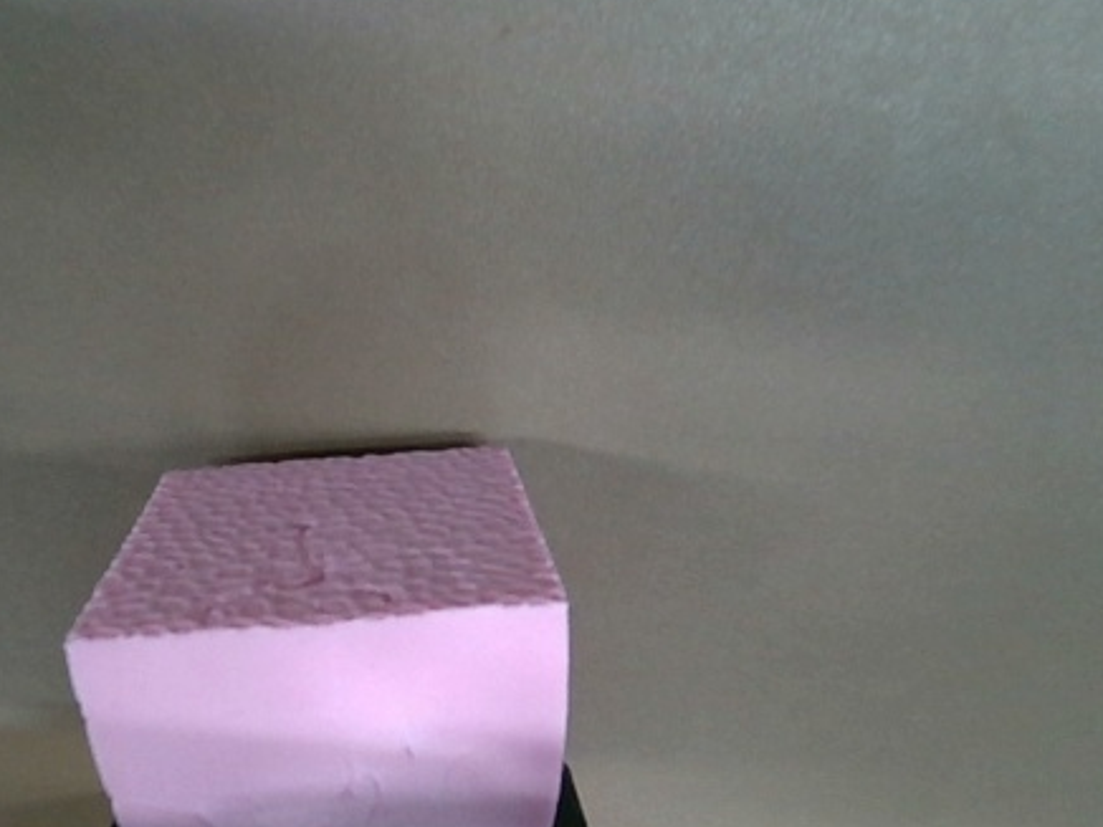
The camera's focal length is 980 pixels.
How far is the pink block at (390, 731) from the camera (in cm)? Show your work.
True size: about 5.9 cm
Edges: (96, 760), (564, 715)
Size in pixels = sqrt((564 - 96)^2 + (760 - 715)^2) = 470 px
Distance from the camera = focal length * true size / size in pixels = 980 * 5.9 / 470 = 12.3 cm
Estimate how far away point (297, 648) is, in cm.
11.7
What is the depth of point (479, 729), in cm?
12.2
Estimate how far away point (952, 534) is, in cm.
18.8
